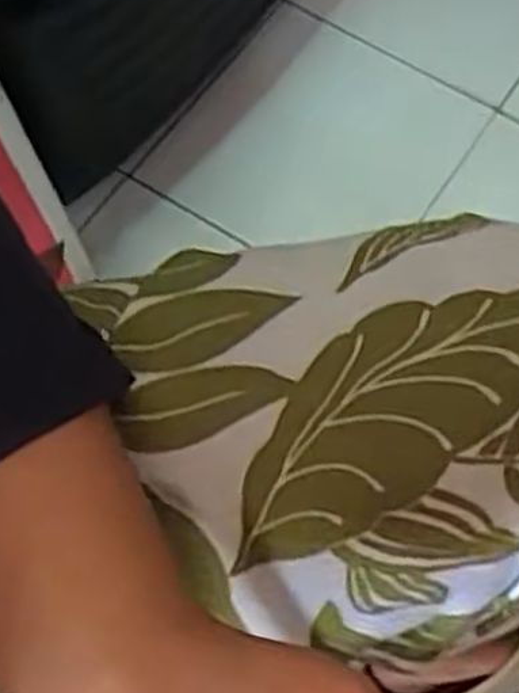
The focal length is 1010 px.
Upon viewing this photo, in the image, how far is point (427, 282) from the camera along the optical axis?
36.9cm

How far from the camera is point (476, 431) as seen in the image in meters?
0.359

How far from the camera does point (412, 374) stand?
1.173ft

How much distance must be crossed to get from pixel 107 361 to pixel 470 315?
0.428 feet

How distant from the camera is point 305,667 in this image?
28.4cm

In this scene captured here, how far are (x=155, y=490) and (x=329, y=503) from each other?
6.1 cm

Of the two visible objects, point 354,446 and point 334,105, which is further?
point 334,105

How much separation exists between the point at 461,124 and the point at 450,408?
851 millimetres

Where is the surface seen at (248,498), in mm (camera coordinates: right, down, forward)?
(-3, 53, 363)

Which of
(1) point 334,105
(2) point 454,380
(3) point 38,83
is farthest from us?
(1) point 334,105

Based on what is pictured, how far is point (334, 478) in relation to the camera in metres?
0.362

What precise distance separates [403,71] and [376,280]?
33.94 inches

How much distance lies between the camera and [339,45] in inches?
46.23

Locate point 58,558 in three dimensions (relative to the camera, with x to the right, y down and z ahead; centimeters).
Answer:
(-5.6, 5.9, 30.5)

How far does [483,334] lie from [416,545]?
0.083 meters

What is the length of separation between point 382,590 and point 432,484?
52mm

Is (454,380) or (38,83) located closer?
(454,380)

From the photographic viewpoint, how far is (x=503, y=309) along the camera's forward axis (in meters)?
0.362

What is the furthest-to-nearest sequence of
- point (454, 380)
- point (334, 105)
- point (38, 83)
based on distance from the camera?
1. point (334, 105)
2. point (38, 83)
3. point (454, 380)

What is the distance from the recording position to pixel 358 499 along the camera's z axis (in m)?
0.365

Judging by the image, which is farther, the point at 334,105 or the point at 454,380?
the point at 334,105

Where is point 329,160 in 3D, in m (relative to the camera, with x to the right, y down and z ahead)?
(0.084, -0.220, 1.178)

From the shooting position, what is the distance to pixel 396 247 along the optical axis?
38.6 cm
